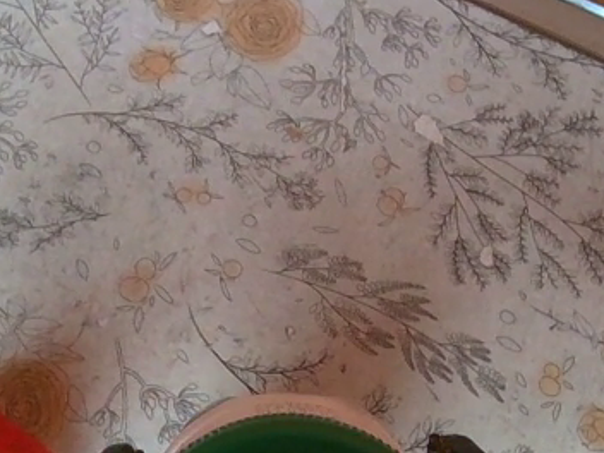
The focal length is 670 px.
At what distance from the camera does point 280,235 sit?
290 millimetres

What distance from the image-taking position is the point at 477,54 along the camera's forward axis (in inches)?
12.73

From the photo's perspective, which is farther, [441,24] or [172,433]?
[441,24]

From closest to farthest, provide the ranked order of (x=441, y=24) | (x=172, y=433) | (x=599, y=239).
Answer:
(x=172, y=433), (x=599, y=239), (x=441, y=24)

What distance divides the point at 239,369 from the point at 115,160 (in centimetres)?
10.9

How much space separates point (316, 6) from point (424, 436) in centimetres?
20.4

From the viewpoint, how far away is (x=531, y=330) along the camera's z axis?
0.282 metres

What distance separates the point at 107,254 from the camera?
0.930 ft

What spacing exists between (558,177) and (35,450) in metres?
0.247

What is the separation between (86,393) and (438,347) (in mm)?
145

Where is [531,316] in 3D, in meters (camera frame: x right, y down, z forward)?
(0.096, 0.038, 0.284)

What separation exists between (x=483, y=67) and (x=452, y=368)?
142 millimetres

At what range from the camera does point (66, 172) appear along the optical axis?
0.295 m

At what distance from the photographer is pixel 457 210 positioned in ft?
0.977

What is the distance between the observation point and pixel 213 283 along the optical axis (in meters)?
0.282

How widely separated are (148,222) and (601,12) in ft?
0.796

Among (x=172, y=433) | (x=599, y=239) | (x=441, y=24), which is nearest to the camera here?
(x=172, y=433)

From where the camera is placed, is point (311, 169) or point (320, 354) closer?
point (320, 354)

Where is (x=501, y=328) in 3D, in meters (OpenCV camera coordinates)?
(0.083, 0.043, 0.282)

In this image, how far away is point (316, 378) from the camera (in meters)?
0.271

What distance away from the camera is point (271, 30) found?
1.057 ft

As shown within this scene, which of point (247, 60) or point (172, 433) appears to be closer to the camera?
point (172, 433)

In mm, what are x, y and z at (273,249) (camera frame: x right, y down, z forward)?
(-12, 10, 288)
